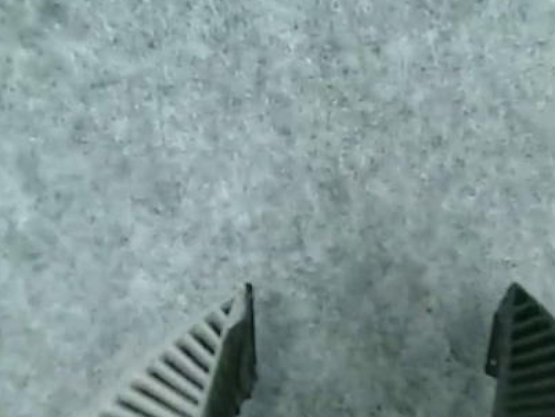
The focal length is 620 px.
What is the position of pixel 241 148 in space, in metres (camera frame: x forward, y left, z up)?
(0.141, 0.008, 0.013)

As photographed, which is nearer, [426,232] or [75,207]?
[75,207]

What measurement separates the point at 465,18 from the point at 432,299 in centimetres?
7.1

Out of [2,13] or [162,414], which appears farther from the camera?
[2,13]

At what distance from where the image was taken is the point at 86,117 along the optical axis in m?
0.133

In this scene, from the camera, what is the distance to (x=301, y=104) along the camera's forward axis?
14.5cm

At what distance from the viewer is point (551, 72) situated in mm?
162

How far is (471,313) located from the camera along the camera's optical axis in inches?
6.10

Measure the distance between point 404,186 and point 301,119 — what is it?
30 millimetres

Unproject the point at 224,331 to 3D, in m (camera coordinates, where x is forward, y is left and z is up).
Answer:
(0.112, 0.009, -0.022)

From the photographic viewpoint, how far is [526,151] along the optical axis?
160 millimetres

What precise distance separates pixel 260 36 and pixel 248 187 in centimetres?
3.4

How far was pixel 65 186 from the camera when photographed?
0.430ft

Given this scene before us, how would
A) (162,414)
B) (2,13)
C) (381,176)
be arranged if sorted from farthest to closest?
(381,176)
(2,13)
(162,414)

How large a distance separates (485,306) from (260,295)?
0.059 m

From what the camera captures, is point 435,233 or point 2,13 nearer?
point 2,13

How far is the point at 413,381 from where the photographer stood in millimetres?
150

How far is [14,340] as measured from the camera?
0.128 m

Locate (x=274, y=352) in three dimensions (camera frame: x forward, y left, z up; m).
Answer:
(0.141, 0.001, -0.033)

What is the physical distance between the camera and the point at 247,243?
14.0cm

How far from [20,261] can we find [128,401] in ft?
0.155

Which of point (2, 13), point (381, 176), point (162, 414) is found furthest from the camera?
point (381, 176)
